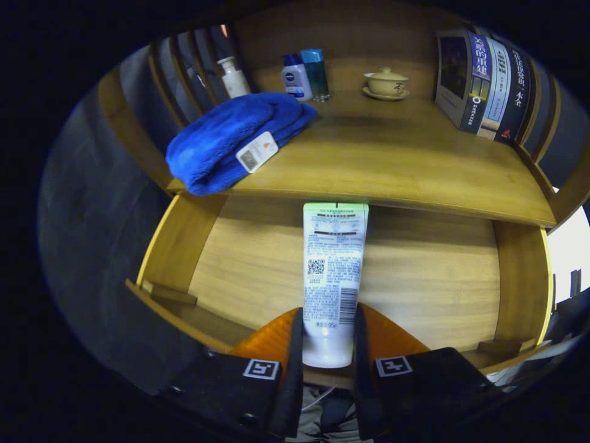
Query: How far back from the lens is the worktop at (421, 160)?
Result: About 0.184m from the camera.
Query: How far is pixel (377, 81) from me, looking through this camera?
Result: It's roughly 0.257m from the lens.
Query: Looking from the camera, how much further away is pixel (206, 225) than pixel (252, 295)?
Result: About 0.074m.
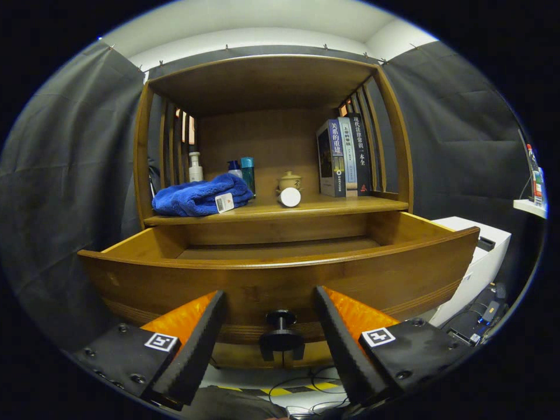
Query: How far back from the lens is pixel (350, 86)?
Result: About 0.439m from the camera.
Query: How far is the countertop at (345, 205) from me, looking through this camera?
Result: It's roughly 0.367m from the lens.
